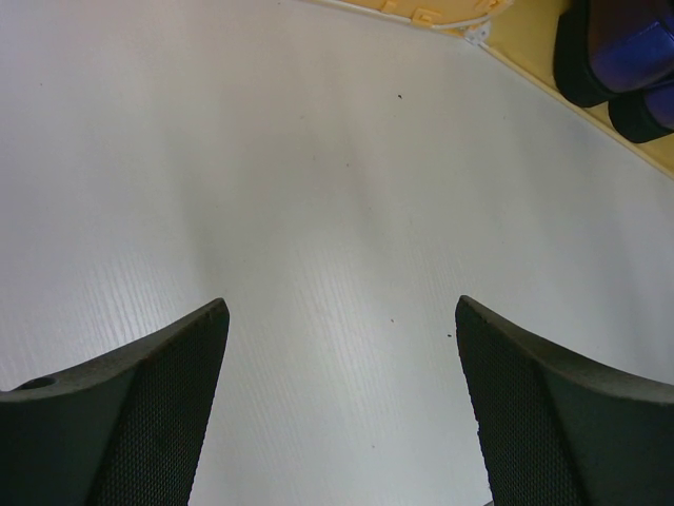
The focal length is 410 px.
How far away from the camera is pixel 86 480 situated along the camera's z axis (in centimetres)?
7.0

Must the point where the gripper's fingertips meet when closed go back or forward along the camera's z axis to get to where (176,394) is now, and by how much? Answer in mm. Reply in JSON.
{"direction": "back", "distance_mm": 45}

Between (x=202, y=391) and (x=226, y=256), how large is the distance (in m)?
0.200

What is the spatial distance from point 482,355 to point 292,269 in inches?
8.93

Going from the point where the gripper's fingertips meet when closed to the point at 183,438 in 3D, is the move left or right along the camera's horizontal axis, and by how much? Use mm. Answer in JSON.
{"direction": "left", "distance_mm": 40}

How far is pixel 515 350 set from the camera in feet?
0.312

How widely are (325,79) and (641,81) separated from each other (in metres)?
0.287

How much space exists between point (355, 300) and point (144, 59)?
0.791ft

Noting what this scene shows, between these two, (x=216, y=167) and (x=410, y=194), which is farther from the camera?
(x=410, y=194)

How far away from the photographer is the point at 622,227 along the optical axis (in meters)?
0.452

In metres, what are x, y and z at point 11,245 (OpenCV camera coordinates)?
(-0.217, -0.006, 0.267)

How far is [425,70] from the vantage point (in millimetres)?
367

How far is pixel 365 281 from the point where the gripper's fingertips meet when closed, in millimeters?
203

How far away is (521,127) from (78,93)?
0.378m

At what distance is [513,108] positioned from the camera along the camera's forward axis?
40.0cm

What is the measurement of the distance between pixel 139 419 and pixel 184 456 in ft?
0.100

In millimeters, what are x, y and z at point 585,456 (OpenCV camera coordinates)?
(40, 34, 68)

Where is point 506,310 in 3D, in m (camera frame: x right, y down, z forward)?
(0.159, 0.054, 0.401)

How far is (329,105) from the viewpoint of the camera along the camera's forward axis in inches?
13.29

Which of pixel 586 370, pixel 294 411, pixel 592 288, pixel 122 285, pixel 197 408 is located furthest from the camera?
pixel 592 288

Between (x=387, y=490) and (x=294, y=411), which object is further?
(x=387, y=490)

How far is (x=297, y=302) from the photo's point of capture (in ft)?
1.088

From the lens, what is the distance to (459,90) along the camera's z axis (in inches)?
14.92

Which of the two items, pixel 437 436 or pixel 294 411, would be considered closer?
pixel 294 411

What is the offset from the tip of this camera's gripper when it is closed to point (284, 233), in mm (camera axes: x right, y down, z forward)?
(-44, -35, 178)

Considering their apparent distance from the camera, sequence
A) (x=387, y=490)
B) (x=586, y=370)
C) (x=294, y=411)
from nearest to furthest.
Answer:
(x=586, y=370) → (x=294, y=411) → (x=387, y=490)

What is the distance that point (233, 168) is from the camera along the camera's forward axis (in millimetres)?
313
